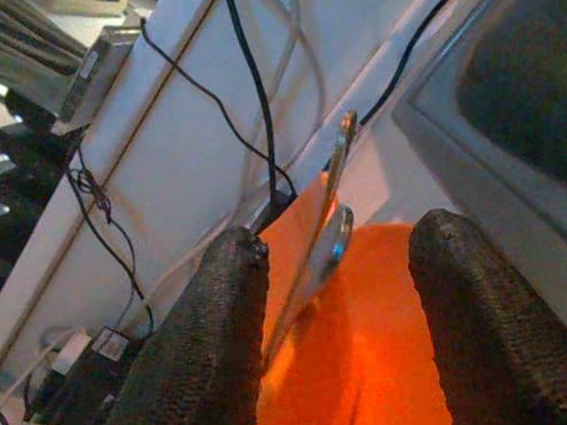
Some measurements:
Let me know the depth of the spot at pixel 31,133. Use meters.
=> 0.582 meters.
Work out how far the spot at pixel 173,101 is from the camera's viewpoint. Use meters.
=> 0.487 meters.
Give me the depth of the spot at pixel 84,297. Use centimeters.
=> 60.9 centimeters.
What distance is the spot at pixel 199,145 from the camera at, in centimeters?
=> 50.3 centimeters.
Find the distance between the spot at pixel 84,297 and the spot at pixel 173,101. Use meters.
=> 0.294 meters.
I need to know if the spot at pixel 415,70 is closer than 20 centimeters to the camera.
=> No.
